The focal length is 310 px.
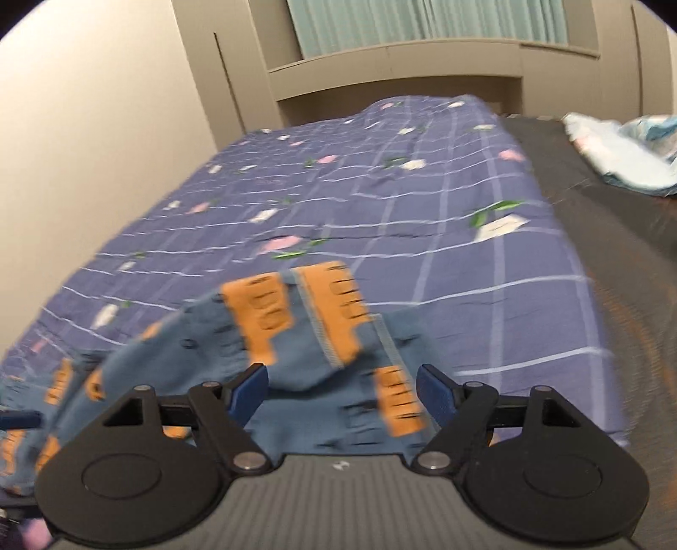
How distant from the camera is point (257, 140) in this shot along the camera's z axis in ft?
3.554

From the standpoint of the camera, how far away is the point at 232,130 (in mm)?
1745

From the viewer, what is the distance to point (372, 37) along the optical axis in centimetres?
149.2

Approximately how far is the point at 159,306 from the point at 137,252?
0.833 ft

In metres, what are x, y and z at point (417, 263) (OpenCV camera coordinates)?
(0.069, -0.029, 0.283)

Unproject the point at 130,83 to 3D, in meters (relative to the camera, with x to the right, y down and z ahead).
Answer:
(-1.171, -1.167, 1.130)

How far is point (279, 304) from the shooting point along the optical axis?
212 millimetres

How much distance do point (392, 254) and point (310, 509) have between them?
0.276 metres

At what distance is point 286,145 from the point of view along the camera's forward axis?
2.889ft

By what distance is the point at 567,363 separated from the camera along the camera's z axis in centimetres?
15.1

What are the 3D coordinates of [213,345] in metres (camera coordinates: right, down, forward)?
(-0.094, 0.036, 0.211)

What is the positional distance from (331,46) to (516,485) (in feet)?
7.534

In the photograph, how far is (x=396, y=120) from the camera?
2.508ft

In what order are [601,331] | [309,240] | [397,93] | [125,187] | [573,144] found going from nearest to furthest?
[601,331] < [309,240] < [573,144] < [125,187] < [397,93]

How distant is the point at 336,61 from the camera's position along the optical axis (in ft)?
4.317

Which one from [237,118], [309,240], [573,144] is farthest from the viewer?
[237,118]

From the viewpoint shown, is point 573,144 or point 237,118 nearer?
point 573,144

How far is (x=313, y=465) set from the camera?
0.054 m

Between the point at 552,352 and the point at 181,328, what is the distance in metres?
0.254

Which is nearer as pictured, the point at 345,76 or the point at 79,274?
the point at 79,274

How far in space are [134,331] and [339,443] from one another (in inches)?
11.80

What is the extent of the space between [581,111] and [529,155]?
3.702 ft

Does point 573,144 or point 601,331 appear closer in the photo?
point 601,331
